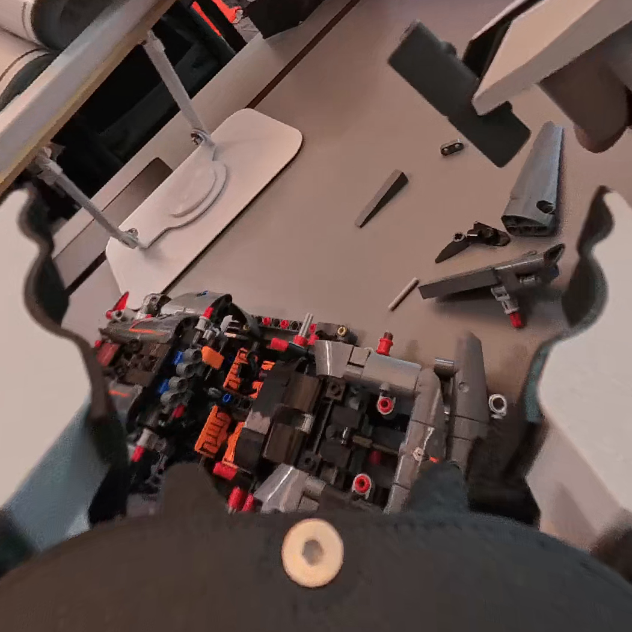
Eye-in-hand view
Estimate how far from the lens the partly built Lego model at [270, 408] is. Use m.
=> 0.247 m.
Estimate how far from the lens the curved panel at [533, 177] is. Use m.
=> 0.259 m.
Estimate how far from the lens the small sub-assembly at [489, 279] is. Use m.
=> 0.231 m.
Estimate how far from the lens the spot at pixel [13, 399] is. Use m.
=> 0.073 m.
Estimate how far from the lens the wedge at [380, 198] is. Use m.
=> 0.325 m.
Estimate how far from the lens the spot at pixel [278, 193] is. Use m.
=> 0.406 m.
